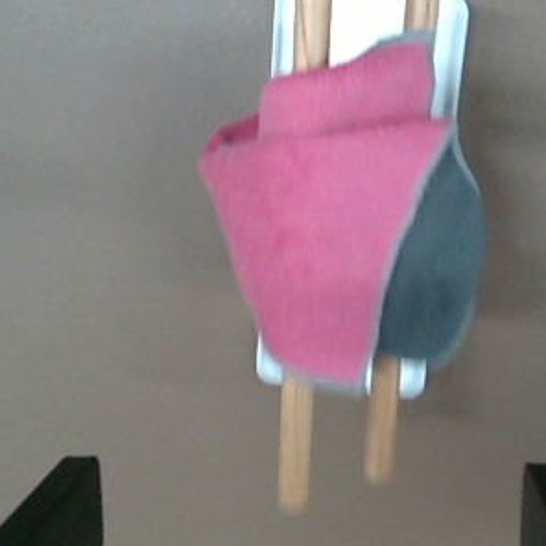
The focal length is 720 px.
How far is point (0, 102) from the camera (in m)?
0.425
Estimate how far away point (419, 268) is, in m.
0.323
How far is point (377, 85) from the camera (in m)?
0.289
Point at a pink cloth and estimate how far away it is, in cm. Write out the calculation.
Position in the image: (318, 178)
Edges: (302, 74), (378, 325)
Apparent size = sqrt((378 - 302)^2 + (325 - 74)^2) = 262 px
Actual size: about 11.0 cm
Distance from the camera = focal length * actual size / apparent size = 720 * 11.0 / 262 = 30.2 cm
